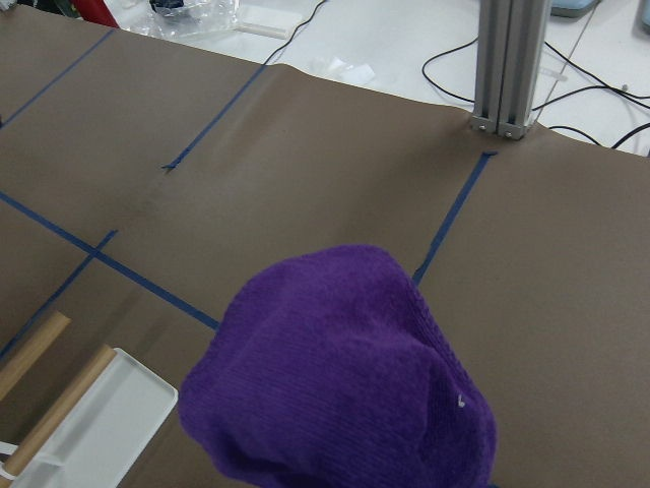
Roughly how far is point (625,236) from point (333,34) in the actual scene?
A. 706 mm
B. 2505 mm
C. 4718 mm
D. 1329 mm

A. 706 mm

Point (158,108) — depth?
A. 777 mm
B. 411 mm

A. 777 mm

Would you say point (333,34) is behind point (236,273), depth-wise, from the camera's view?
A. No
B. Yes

B. Yes

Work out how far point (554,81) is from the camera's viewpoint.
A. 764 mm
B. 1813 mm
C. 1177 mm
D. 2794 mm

A. 764 mm

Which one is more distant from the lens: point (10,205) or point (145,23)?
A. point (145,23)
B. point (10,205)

A. point (145,23)

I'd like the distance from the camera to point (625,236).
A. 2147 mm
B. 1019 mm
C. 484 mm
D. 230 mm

C. 484 mm

